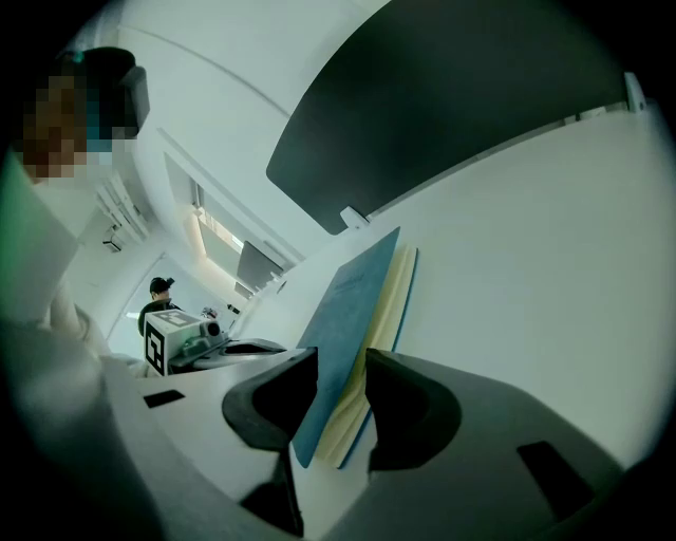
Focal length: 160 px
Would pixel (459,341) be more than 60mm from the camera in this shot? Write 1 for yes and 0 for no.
1
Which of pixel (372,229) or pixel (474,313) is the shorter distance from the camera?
Pixel (474,313)
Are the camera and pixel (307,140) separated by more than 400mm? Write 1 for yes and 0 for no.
0
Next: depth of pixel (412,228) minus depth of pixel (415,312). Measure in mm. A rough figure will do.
78mm
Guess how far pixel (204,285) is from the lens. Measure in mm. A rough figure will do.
2051mm
